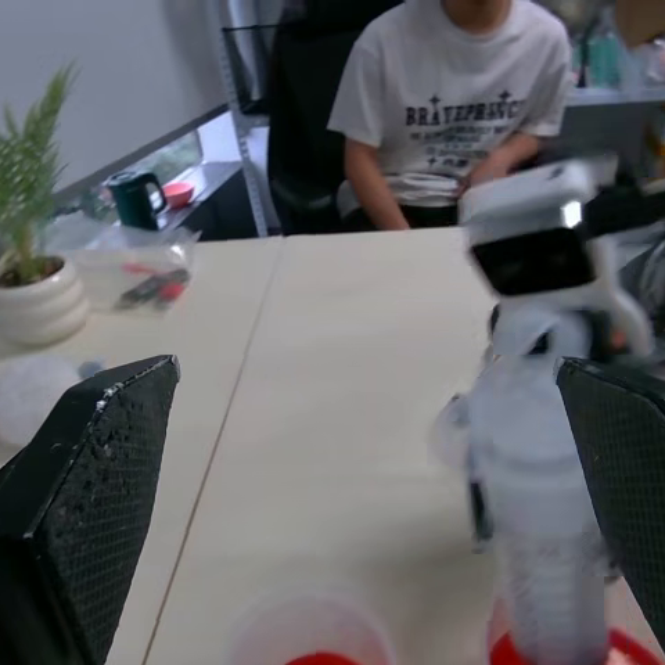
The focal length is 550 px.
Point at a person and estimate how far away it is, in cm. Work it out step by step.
Location: (455, 112)
Endpoints: (330, 115), (563, 115)
Size in pixels = 563 - 330 = 233 px
Real size: about 52.8 cm
Depth = focal length * real size / size in pixels = 550 * 52.8 / 233 = 124.6 cm
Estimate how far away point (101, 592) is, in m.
0.069
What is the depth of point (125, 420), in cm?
7.8
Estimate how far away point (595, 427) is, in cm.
8.7
